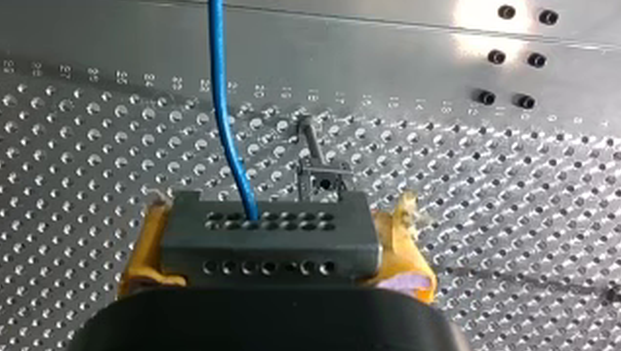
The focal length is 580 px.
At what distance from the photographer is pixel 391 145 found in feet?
1.481

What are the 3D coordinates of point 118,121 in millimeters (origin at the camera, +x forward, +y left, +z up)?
(426, 143, 40)

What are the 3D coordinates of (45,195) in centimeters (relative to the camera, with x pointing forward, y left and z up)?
(44.0, 20.5, -1.6)

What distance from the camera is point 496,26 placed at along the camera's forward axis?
42.8 cm

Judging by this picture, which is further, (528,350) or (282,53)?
(528,350)

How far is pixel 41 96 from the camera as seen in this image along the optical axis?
0.415 meters

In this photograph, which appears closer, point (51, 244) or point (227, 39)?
point (227, 39)

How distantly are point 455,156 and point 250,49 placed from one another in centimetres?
17.6

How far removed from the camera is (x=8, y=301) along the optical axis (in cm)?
47.1

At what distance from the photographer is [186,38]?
0.410 metres

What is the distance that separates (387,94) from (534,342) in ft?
0.867

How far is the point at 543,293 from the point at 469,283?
0.213ft

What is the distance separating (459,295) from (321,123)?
0.636 ft

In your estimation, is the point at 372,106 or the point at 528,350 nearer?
the point at 372,106

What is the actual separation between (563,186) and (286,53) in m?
0.242

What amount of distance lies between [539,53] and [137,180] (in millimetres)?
311

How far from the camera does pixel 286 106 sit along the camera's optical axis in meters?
0.434

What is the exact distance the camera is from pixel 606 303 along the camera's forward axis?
51.9cm

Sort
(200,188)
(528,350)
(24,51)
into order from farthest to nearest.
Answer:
(528,350)
(200,188)
(24,51)

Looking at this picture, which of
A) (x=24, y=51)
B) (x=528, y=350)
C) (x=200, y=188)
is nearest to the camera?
(x=24, y=51)

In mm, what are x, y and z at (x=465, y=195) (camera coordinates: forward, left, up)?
(472, -122, -16)

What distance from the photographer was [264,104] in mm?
432

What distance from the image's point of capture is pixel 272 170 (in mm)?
450
